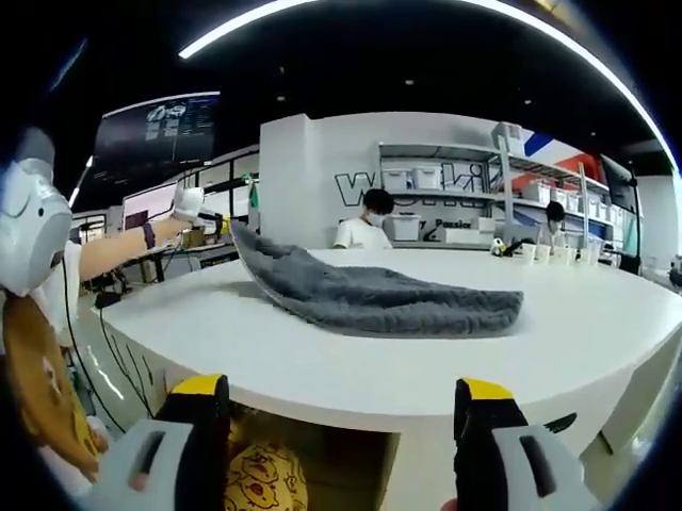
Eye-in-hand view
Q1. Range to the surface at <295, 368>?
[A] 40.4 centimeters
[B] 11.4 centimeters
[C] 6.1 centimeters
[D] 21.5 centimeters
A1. [D] 21.5 centimeters

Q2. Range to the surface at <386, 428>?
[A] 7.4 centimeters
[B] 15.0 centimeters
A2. [B] 15.0 centimeters

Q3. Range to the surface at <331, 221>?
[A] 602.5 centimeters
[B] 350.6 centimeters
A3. [B] 350.6 centimeters

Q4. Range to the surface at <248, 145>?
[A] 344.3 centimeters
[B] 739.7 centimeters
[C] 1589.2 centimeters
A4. [A] 344.3 centimeters

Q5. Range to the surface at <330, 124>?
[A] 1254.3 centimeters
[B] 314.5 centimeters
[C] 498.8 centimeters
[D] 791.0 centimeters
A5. [B] 314.5 centimeters

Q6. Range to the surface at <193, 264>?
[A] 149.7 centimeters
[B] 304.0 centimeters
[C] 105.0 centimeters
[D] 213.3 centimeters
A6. [D] 213.3 centimeters

